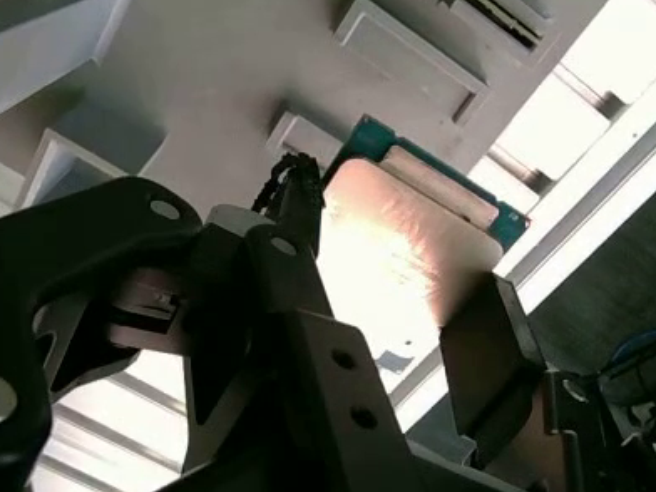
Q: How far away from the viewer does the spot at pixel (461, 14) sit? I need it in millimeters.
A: Roughly 221 millimeters from the viewpoint.
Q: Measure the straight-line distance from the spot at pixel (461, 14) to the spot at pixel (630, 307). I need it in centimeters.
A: Just about 120 centimeters.
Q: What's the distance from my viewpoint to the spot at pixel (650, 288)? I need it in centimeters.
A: It's 125 centimeters away.
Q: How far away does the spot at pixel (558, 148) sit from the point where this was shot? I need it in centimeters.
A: I'd estimate 27 centimeters.
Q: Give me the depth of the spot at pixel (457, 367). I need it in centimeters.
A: It's 15 centimeters away.
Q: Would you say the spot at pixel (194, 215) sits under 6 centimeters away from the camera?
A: no
